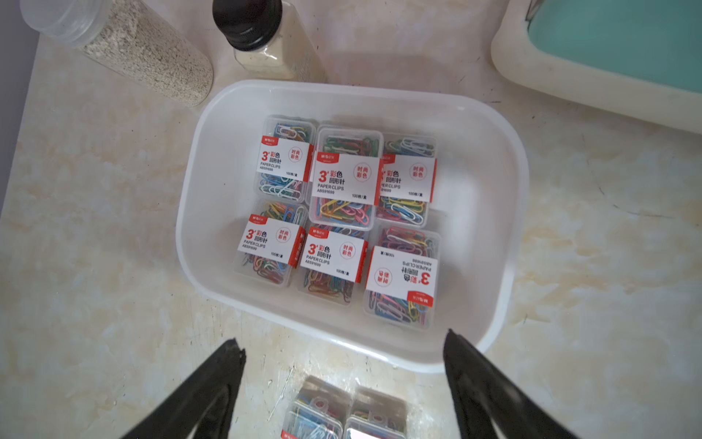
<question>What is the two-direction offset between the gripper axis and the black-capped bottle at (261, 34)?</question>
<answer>Left 6 centimeters and up 11 centimeters</answer>
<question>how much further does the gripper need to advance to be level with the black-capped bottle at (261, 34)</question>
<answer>~13 centimeters</answer>
